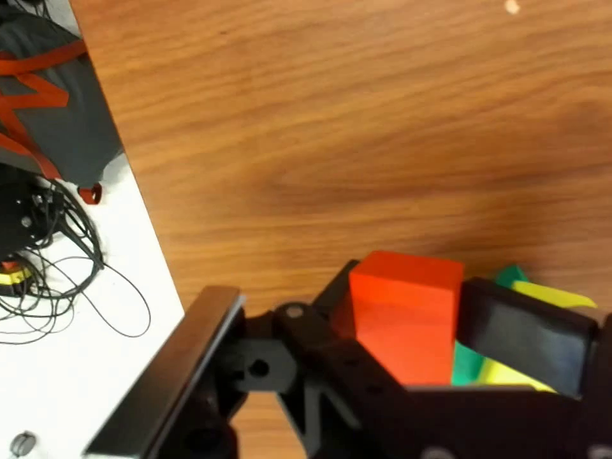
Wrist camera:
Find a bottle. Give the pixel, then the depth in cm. I can't tell, because I don't see any bottle.
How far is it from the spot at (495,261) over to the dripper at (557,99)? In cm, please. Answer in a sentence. I can't tell, because I don't see any dripper.
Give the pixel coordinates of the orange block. (406,335)
